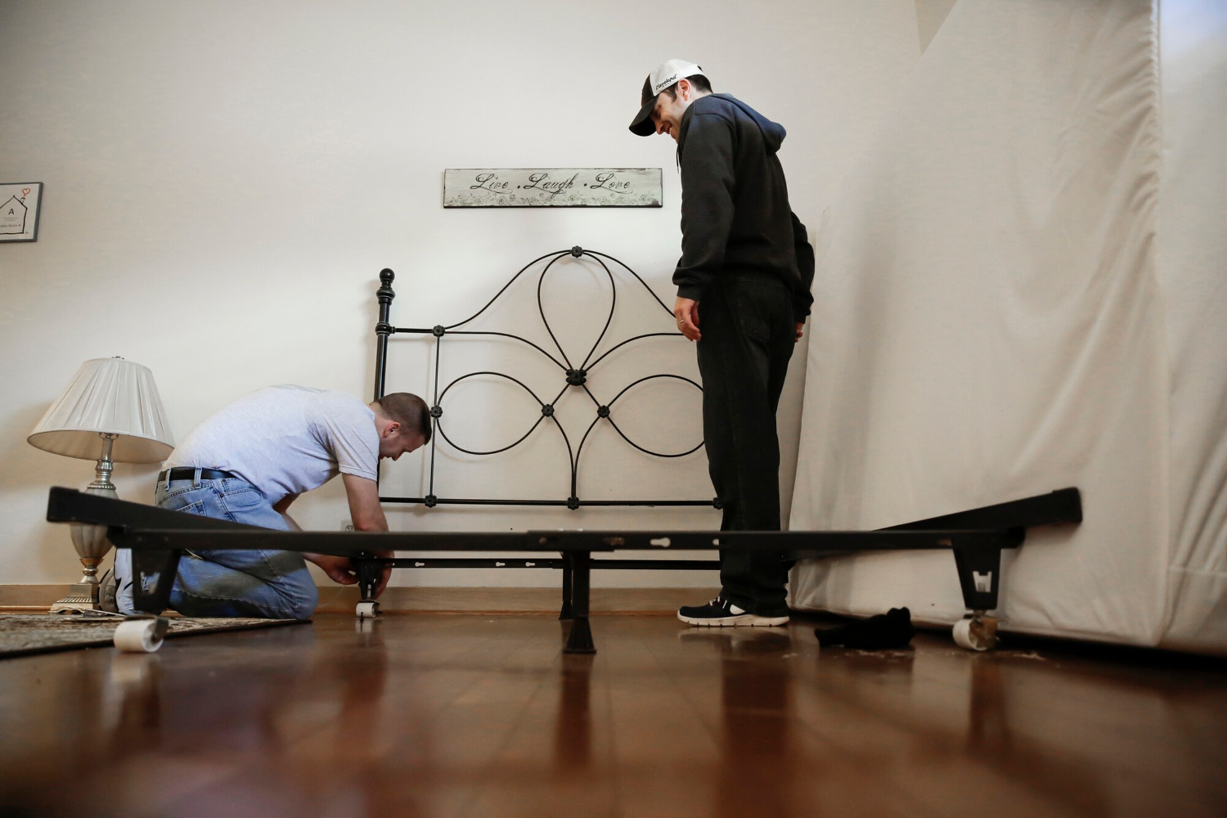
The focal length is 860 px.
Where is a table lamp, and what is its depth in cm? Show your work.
Location: (107, 439)
Edge pixels: (77, 608), (116, 358)
Span in pixels = √((116 - 77)² + (608 - 358)²) = 253 px
True span ≈ 86.2 cm
Distance = focal length × true span / span in pixels = 860 × 86.2 / 253 = 293.0 cm
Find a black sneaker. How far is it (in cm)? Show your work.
Location: (725, 615)
Edge pixels: (677, 612), (786, 621)
Span in pixels = √((786 - 677)² + (621 - 612)²) = 109 px
True span ≈ 28.2 cm
Distance = focal length × true span / span in pixels = 860 × 28.2 / 109 = 222.5 cm
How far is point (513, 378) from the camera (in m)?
3.21
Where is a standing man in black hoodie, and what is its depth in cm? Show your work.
Location: (734, 311)
Edge pixels: (694, 65), (758, 620)
Span in pixels = √((758 - 694)² + (620 - 65)²) = 559 px
True span ≈ 149.3 cm
Distance = focal length × true span / span in pixels = 860 × 149.3 / 559 = 229.7 cm
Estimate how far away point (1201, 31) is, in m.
1.39
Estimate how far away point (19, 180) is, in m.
3.40
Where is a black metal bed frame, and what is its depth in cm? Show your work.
Location: (569, 549)
Edge pixels: (54, 497), (1077, 512)
Span in pixels = √((1077 - 54)² + (512 - 497)²) = 1023 px
True span ≈ 185.8 cm
Distance = focal length × true span / span in pixels = 860 × 185.8 / 1023 = 156.2 cm
